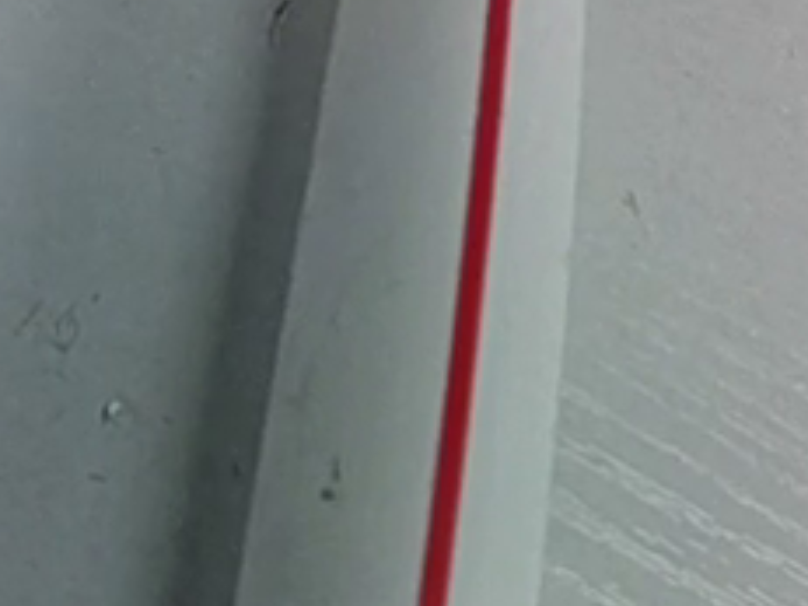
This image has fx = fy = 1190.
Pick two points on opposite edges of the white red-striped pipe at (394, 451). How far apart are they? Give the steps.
Physical size: about 2.9 cm
Edges: (268, 432), (548, 475)
Apparent size = sqrt((548 - 268)^2 + (475 - 432)^2) = 283 px
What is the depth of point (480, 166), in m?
0.125
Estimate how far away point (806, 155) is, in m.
0.139
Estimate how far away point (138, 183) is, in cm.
11.7
